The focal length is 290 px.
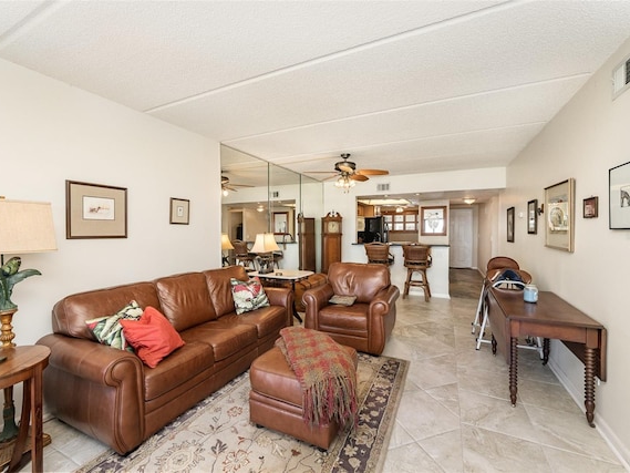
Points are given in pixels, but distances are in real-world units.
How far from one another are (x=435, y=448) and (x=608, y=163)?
7.06ft

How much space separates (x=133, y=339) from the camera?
1.94 m

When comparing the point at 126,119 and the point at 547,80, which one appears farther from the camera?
the point at 126,119

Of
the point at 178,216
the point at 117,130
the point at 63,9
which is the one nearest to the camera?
the point at 63,9

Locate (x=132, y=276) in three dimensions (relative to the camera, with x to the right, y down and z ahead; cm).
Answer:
(-175, 38, 277)

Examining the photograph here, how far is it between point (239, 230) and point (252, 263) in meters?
0.55

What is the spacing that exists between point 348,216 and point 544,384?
14.8 feet

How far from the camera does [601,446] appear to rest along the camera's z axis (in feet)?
5.99

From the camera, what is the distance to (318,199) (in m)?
6.62

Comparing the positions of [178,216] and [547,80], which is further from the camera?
[178,216]

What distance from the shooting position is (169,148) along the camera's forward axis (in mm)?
3133

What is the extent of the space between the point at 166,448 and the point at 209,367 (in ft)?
1.82

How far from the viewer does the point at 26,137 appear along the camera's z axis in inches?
80.5

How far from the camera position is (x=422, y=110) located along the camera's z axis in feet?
9.12

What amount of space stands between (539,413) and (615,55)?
2466 mm

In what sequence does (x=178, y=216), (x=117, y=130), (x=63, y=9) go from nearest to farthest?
1. (x=63, y=9)
2. (x=117, y=130)
3. (x=178, y=216)

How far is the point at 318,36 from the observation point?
1701 mm

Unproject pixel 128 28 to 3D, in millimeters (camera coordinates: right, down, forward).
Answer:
(-1055, -1179, 1639)

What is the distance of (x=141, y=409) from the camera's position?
1.75 meters

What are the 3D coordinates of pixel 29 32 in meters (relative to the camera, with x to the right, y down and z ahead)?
(-1.66, -1.19, 1.68)

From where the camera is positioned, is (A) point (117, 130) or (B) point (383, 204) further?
(B) point (383, 204)

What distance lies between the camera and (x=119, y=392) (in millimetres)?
1640

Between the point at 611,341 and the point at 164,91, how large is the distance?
12.1ft
